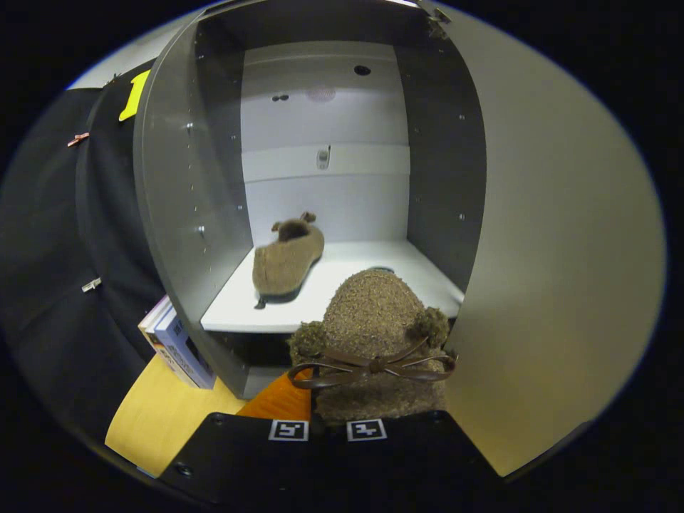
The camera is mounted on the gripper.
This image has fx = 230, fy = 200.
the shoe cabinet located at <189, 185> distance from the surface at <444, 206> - 36 cm.
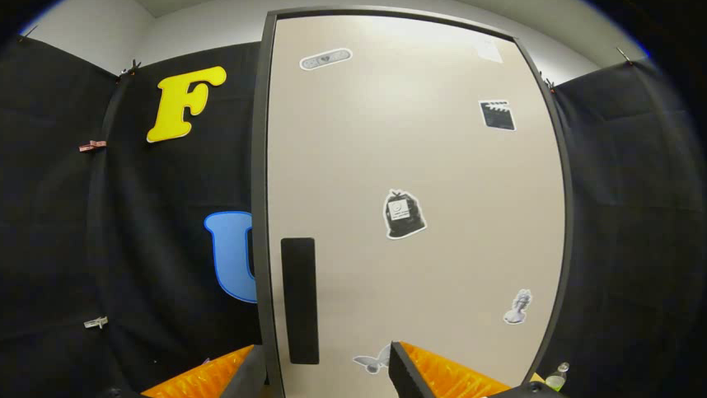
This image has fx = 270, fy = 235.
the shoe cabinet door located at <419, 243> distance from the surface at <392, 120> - 14 cm.
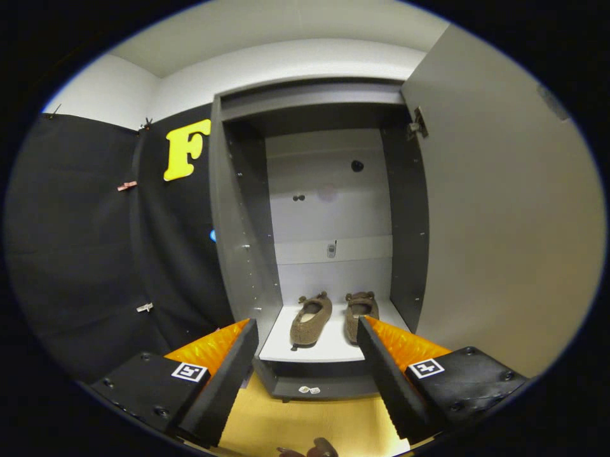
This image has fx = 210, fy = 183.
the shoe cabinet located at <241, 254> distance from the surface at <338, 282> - 34 cm.
